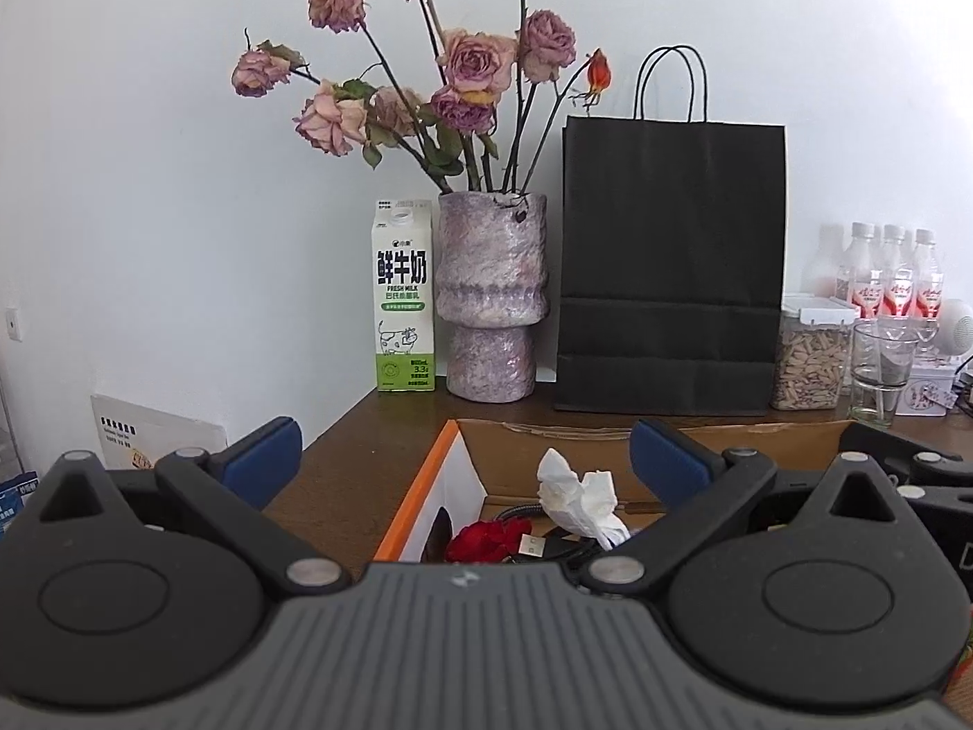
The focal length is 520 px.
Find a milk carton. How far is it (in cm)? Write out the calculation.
Location: (404, 298)
Opposite edges: (401, 200), (405, 391)
Span in pixels = √((405 − 401)² + (391 − 200)²) = 191 px
True span ≈ 23.3 cm
Depth = focal length × true span / span in pixels = 520 × 23.3 / 191 = 63.4 cm
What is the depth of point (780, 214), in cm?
47.5
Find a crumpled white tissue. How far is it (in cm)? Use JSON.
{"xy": [579, 496], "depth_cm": 23.3}
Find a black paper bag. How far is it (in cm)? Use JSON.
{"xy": [671, 274], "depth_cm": 52.6}
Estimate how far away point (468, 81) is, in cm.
44.7
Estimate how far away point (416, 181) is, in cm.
68.2
